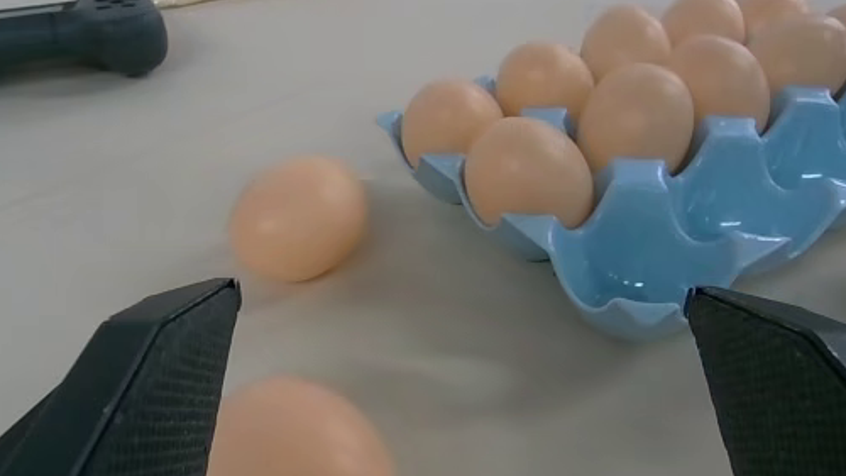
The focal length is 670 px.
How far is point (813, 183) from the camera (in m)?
0.222
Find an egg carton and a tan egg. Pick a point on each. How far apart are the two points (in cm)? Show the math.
Egg carton: at (753, 197), depth ≈ 22.3 cm
Tan egg: at (300, 217), depth ≈ 21.3 cm
Offset across the image ≈ 15.0 cm
Depth offset = 22.3 − 21.3 = 1.0 cm
Total distance = √(offset across the image² + depth offset²) = √(15.0² + 1.0²) = 15.0 cm
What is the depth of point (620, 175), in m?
0.208
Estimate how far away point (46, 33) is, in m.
0.375
